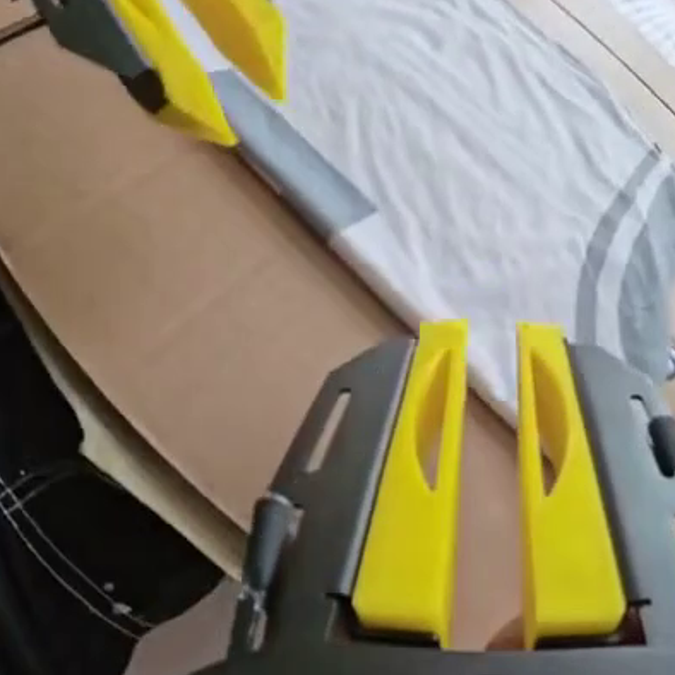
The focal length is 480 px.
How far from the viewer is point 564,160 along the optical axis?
46.1 cm

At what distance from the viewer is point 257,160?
0.34 metres

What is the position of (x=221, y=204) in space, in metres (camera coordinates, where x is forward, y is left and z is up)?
(0.327, 0.082, 0.089)

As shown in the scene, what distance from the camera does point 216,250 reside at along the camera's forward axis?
1.022 feet

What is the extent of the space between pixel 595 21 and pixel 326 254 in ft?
3.13

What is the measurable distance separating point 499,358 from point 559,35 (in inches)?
27.21

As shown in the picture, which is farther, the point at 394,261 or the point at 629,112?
the point at 629,112

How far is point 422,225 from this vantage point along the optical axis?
358 millimetres

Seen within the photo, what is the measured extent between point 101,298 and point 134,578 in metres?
0.16

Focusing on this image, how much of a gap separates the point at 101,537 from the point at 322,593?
23.2 centimetres

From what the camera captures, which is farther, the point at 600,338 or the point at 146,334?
the point at 600,338

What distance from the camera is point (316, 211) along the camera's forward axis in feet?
1.09

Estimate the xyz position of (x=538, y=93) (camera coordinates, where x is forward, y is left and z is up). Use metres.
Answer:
(0.510, -0.233, 0.308)

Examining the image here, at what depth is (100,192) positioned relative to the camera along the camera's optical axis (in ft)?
1.01

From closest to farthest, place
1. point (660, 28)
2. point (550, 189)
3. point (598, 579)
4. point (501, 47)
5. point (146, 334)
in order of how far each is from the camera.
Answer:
1. point (598, 579)
2. point (146, 334)
3. point (550, 189)
4. point (501, 47)
5. point (660, 28)

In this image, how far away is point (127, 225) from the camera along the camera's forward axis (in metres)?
0.30

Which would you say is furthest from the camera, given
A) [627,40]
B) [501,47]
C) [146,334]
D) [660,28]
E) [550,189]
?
[660,28]

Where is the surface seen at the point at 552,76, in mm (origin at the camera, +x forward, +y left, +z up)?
(547, -271, 362)

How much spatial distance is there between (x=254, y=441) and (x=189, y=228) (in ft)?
0.47

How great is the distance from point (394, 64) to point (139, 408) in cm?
39.3

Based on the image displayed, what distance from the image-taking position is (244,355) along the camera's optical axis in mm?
287

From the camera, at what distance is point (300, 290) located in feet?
1.04
